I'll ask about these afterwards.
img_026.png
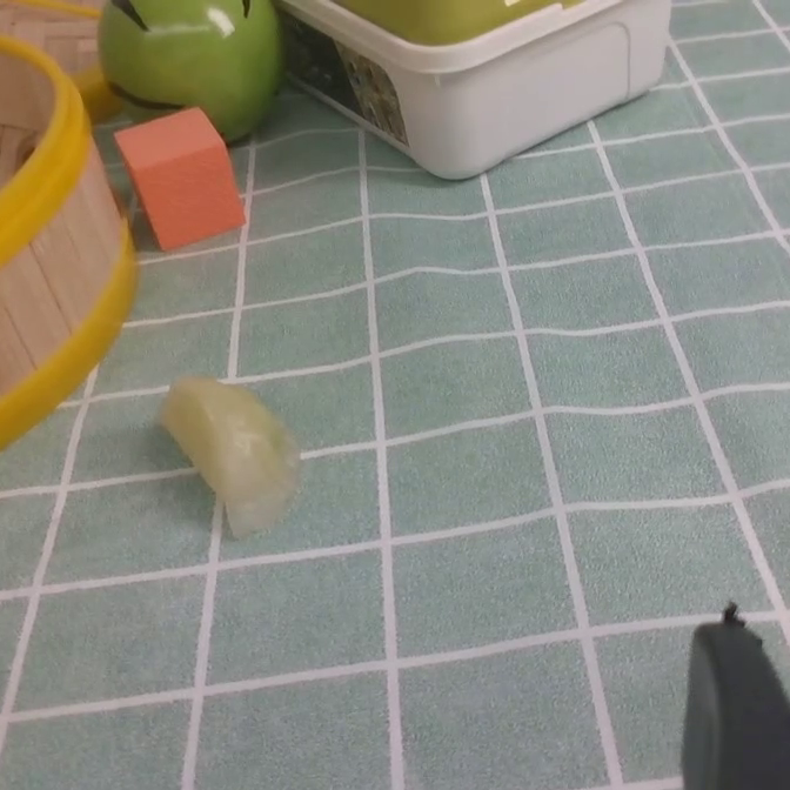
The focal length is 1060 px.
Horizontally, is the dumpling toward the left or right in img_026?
Left.

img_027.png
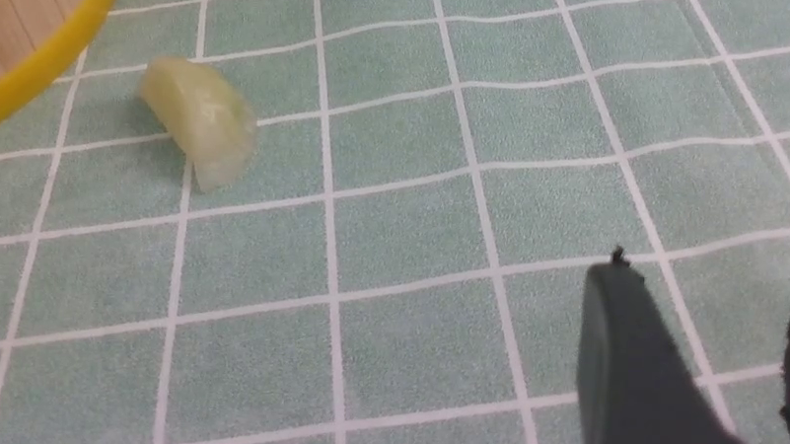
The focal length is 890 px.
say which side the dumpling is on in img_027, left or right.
Left.

